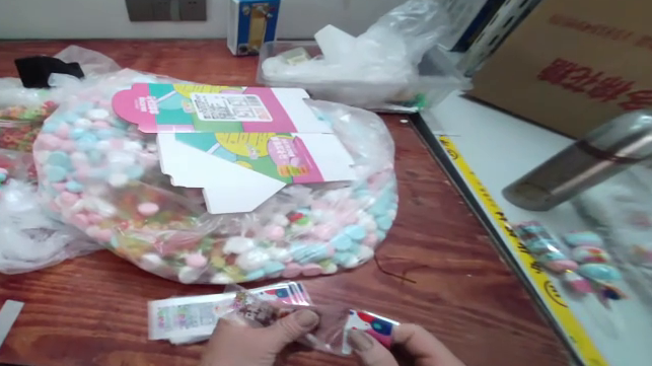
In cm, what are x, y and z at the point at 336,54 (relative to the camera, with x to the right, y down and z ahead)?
(1.6, -34.6, 70.4)

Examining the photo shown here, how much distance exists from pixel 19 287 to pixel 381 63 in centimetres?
77.5

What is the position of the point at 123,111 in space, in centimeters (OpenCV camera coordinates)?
(-26.3, -13.2, 37.3)

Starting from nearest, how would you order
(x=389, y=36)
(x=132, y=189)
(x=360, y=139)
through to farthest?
(x=132, y=189)
(x=360, y=139)
(x=389, y=36)

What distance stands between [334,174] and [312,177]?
0.125ft

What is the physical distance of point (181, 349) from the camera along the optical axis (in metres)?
0.31

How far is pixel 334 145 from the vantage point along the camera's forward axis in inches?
20.44

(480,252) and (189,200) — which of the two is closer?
(189,200)

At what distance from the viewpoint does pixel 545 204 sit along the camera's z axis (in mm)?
631

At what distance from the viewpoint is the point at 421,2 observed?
27.60 inches

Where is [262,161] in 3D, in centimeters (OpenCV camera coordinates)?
(-8.0, -3.8, 43.1)

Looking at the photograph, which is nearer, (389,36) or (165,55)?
(389,36)

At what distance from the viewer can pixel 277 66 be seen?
658 millimetres

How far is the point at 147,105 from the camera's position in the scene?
1.308 feet

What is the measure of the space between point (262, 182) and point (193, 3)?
0.93m

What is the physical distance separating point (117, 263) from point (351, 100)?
0.60m

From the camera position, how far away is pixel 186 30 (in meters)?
0.94

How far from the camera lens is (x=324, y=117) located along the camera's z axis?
56.6cm

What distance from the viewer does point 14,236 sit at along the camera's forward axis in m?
0.30

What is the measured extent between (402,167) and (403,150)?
0.185 feet

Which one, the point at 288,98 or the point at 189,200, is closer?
the point at 189,200

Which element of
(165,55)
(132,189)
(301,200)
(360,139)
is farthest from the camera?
(165,55)

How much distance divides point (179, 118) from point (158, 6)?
0.82 meters
